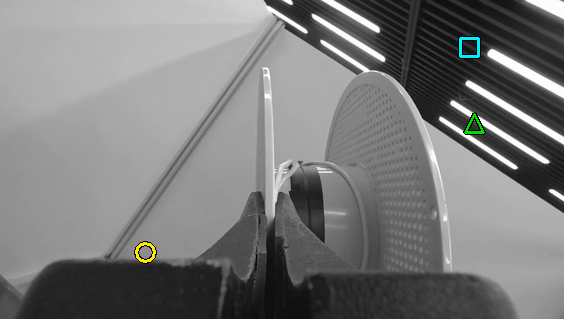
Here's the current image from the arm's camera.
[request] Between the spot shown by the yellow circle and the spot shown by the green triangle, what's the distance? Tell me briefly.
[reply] Looks like 11.8 ft.
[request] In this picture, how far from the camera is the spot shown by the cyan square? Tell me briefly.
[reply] Looks like 8.9 ft.
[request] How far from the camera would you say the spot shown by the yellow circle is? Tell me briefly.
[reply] That's 3.5 ft.
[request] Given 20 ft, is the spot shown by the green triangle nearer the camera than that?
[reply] yes
